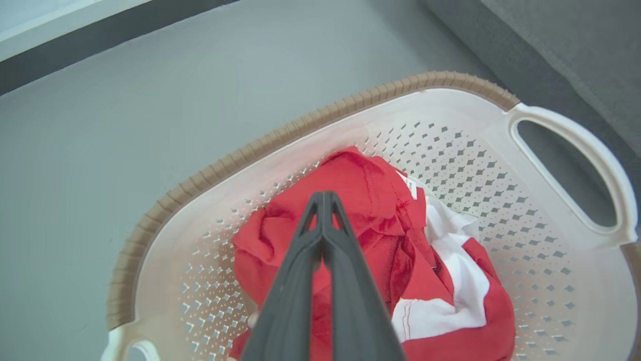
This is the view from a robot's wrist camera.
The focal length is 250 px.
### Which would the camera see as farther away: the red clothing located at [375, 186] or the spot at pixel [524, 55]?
the spot at pixel [524, 55]

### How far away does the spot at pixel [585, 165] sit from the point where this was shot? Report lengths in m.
approximately 0.273 metres

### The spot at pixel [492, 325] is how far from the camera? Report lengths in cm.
approximately 19.2 centimetres

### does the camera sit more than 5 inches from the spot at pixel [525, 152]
yes

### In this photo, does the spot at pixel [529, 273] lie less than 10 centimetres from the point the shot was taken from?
no

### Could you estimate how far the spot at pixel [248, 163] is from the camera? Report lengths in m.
approximately 0.152 metres

